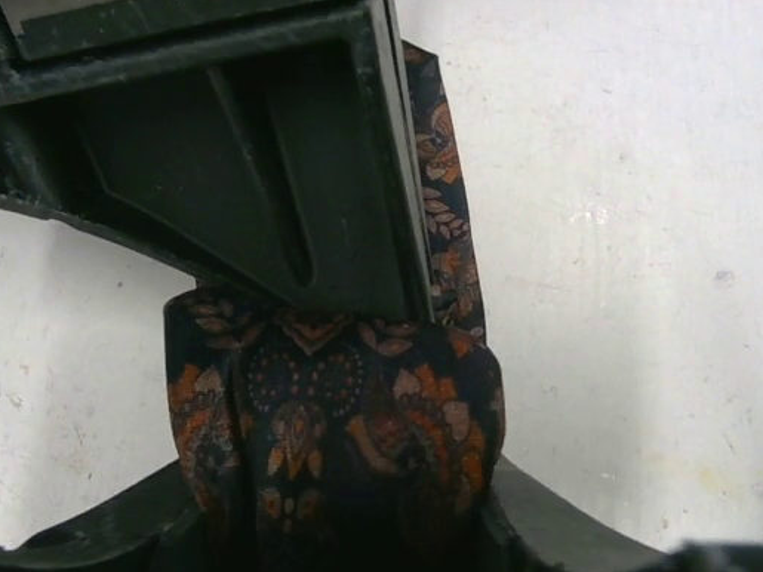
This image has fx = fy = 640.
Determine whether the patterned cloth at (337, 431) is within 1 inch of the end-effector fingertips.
No.
